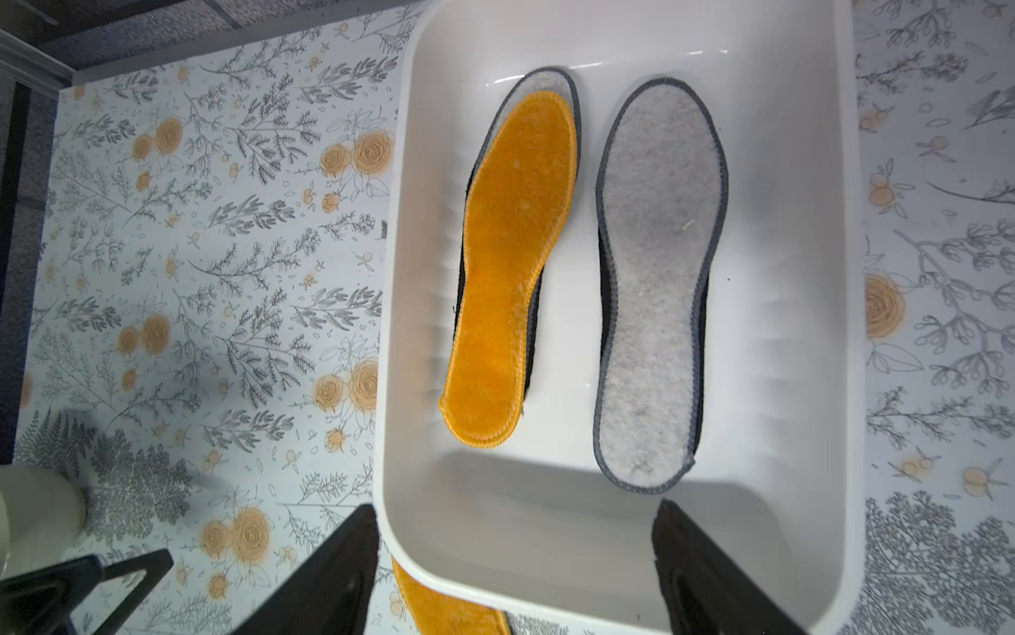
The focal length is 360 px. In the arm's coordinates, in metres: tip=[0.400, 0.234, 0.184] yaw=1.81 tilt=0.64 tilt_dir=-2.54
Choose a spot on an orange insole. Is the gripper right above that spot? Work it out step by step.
Orange insole: at (510, 265)
Going straight down, the gripper lands at: (572, 428)
Offset right in the image ~ -0.036 m
Offset up in the image ~ 0.105 m
Image right, in the arm's axes = (cos(yaw), sin(yaw)) = (cos(1.81), sin(1.81)) = (-0.237, 0.972)
Image up, in the arm's axes = (-sin(yaw), cos(yaw)) = (-0.972, -0.237)
Move = offset right * image right + offset up * image up = -0.036 * (-0.237, 0.972) + 0.105 * (-0.972, -0.237) = (-0.094, -0.060) m
Goal = tip + move = (0.400, 0.234) + (-0.094, -0.060) = (0.306, 0.174) m
Distance to move = sqrt((-0.094)**2 + (-0.060)**2) = 0.112 m
Lined up (within 0.02 m)? 0.112 >= 0.02, so no
